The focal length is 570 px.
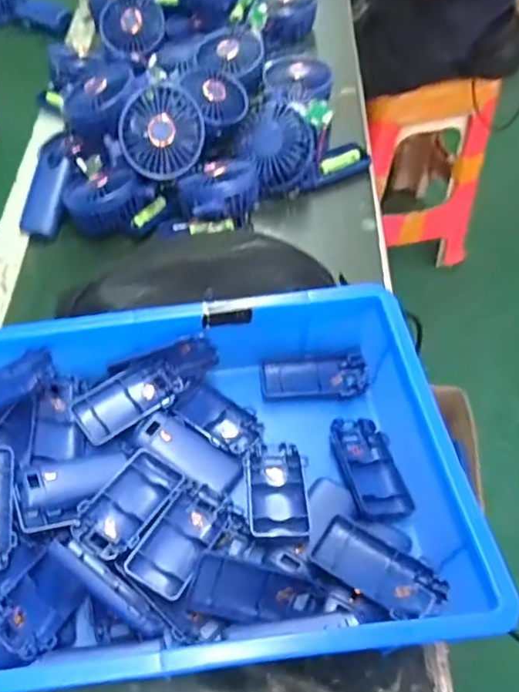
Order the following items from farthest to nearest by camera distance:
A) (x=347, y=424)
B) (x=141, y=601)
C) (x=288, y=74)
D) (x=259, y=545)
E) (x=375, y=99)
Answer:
(x=375, y=99) → (x=288, y=74) → (x=347, y=424) → (x=259, y=545) → (x=141, y=601)

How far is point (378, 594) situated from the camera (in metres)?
0.39

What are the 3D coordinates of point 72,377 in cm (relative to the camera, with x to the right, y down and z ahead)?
(-16.6, 2.9, 48.9)

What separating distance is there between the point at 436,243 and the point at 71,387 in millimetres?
1361

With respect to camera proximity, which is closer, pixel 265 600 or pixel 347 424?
pixel 265 600

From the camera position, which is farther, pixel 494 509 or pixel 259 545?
pixel 494 509

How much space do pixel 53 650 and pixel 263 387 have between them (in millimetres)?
288

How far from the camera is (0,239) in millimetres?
653

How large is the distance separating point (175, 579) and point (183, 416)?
150mm

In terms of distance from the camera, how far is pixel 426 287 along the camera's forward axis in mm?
1682

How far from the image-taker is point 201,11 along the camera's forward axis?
34.62 inches

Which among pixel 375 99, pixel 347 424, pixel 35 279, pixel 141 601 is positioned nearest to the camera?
pixel 141 601

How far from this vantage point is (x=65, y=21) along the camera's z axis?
100.4cm

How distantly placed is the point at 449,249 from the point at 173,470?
138.6cm

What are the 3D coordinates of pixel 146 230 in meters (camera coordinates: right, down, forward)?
(-0.131, -0.125, 0.665)

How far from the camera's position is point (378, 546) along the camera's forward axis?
41.2cm

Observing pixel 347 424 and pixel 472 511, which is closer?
pixel 472 511

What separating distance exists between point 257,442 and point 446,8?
1078mm

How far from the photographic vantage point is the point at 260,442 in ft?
1.58

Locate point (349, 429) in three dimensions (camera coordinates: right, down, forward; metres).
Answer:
(0.077, 0.076, 0.503)

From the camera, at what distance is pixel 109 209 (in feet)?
2.13

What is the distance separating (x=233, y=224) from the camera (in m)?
0.66

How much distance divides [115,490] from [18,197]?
43.3 centimetres
